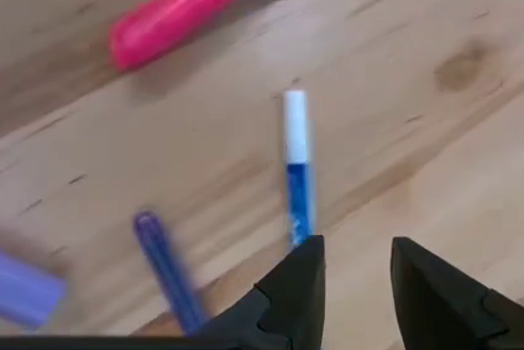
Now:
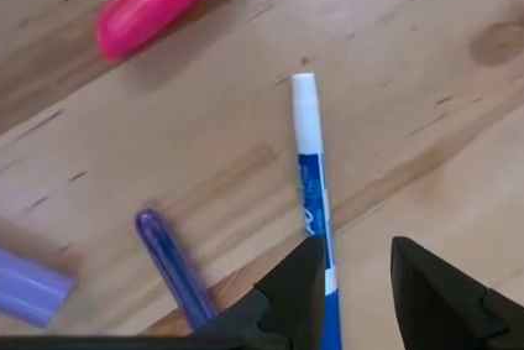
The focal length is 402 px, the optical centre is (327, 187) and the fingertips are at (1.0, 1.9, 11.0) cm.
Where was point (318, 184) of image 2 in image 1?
[304, 192]
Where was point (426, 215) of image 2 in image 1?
[395, 222]
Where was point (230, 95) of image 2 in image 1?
[227, 109]
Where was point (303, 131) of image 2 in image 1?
[293, 143]
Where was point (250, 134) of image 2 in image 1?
[242, 145]
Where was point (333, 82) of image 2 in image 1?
[319, 100]
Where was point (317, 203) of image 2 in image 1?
[303, 209]
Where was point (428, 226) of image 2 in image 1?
[397, 233]
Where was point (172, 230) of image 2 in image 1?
[165, 234]
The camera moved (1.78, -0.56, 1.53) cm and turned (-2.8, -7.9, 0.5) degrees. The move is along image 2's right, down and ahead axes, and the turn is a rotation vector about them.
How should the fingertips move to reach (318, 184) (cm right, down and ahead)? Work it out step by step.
Same point in image 1: (304, 192)
Lens distortion: small
Corrected for the turn = (304, 192) rotated by (2.8, 7.9, -0.5) degrees = (359, 172)
Disparity in x = 359 - 318 = 41 px
Pixels from centre = 359 - 327 = 32 px
Depth = (focal length * move right - pixels from centre * move ahead) / disparity = (402 * 1.78 - 32 * 1.53) / 41 = (715.56 - 48.96) / 41 = 666.6 / 41 = 16.3 cm
Right of the camera = (x - centre x) * depth / focal length = (318 - 327) * 16.3 / 402 = -0.4 cm
Down from the camera = (y - centre y) * depth / focal length = (184 - 187) * 16.3 / 402 = -0.1 cm
From the fingertips = (right, down, depth) - fingertips = (-0.4, -0.1, 16.3) - (1.0, 1.9, 11.0) = (-1.4, -2.0, 5.3) cm
Between the fingers? no
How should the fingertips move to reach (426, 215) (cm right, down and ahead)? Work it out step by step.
Same point in image 1: (395, 222)
Lens distortion: small
Corrected for the turn = (395, 222) rotated by (2.8, 7.9, -0.5) degrees = (454, 202)
Disparity in x = 454 - 426 = 28 px
Pixels from centre = 454 - 327 = 127 px
Depth = (focal length * move right - pixels from centre * move ahead) / disparity = (402 * 1.78 - 127 * 1.53) / 28 = (715.56 - 194.31) / 28 = 521.25 / 28 = 18.6 cm
Right of the camera = (x - centre x) * depth / focal length = (426 - 327) * 18.6 / 402 = 4.6 cm
Down from the camera = (y - centre y) * depth / focal length = (215 - 187) * 18.6 / 402 = 1.3 cm
From the fingertips = (right, down, depth) - fingertips = (4.6, 1.3, 18.6) - (1.0, 1.9, 11.0) = (3.6, -0.6, 7.6) cm
Between the fingers? no
